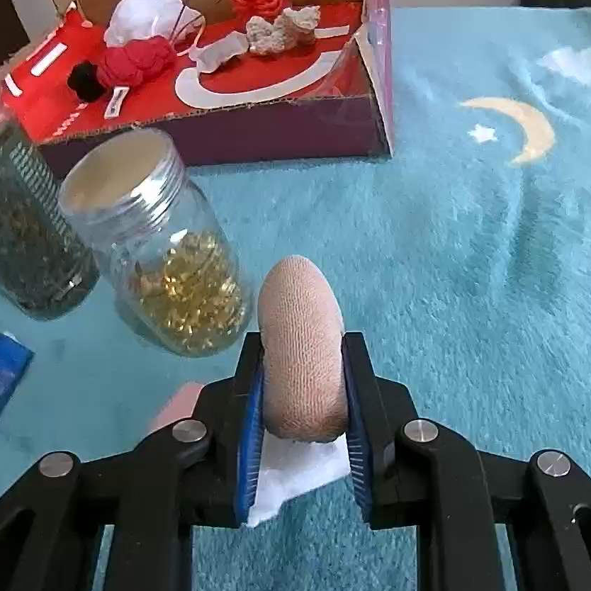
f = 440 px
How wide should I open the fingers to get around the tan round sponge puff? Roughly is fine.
approximately 2 centimeters
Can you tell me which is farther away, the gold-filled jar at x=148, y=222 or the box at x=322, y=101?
the box
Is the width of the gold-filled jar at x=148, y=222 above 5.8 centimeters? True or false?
false
